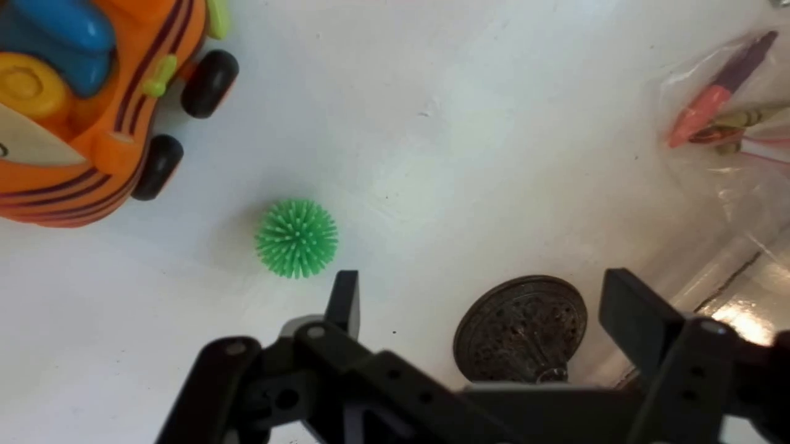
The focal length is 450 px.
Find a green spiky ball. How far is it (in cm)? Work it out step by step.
Position in the image: (297, 238)
Opposite edges: (254, 238), (337, 238)
Apparent size = 337 - 254 = 83 px
Actual size ≈ 3.7 cm
Distance from the camera = focal length × actual size / apparent size = 450 × 3.7 / 83 = 20.1 cm
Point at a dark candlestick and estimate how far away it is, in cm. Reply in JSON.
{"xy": [522, 327], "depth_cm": 28.6}
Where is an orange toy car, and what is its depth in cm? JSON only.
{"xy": [105, 179], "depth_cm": 14.5}
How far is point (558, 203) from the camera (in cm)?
25.9
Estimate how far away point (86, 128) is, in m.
0.137
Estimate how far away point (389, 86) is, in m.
0.208
